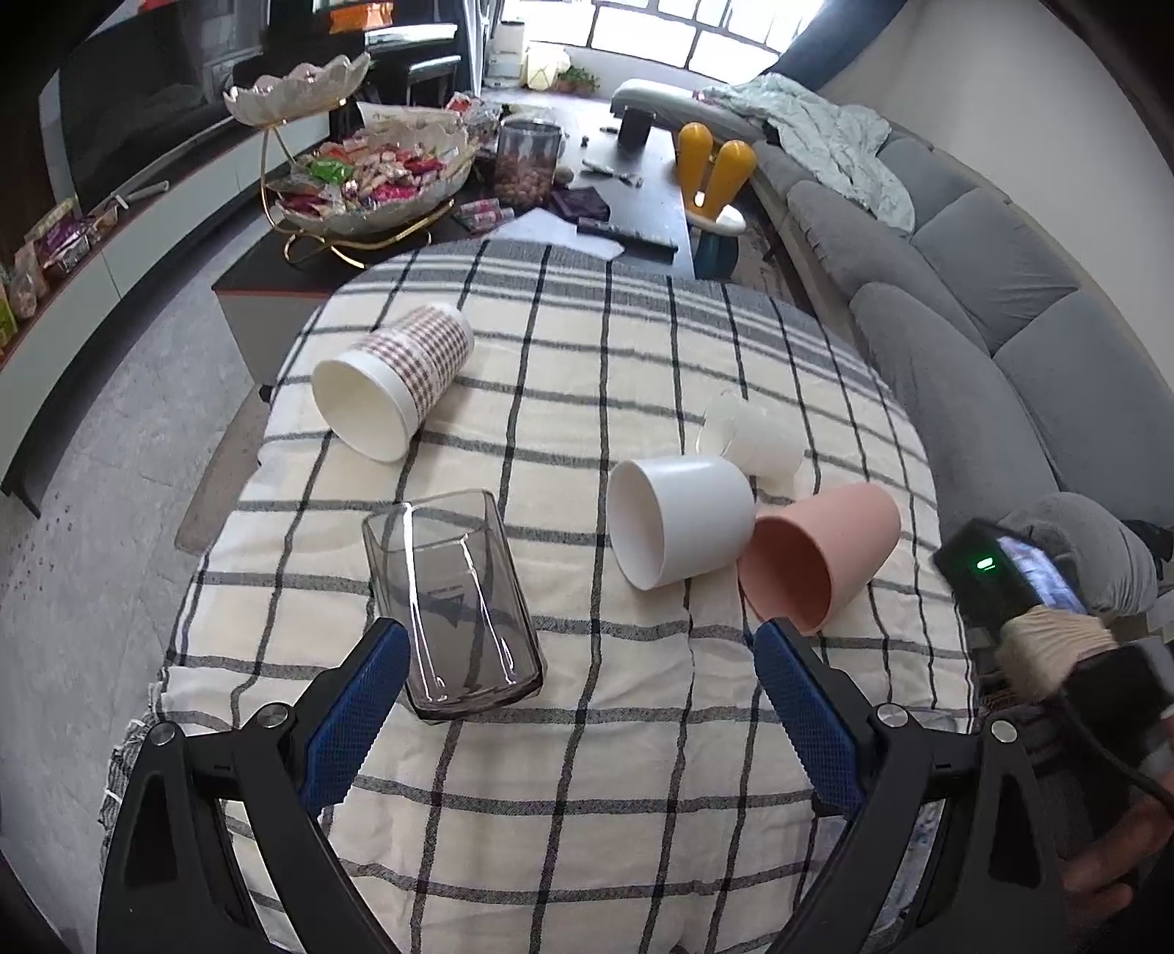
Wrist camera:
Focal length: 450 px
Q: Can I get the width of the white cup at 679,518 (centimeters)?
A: Just about 9 centimeters.
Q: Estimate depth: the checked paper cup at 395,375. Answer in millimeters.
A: Roughly 220 millimeters.
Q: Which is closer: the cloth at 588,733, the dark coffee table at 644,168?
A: It's the cloth.
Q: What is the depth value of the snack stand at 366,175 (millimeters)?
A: Its depth is about 446 millimeters.
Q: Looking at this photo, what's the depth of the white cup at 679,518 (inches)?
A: It's roughly 8 inches from the lens.
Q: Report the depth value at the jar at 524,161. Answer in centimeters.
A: It's roughly 57 centimeters from the lens.
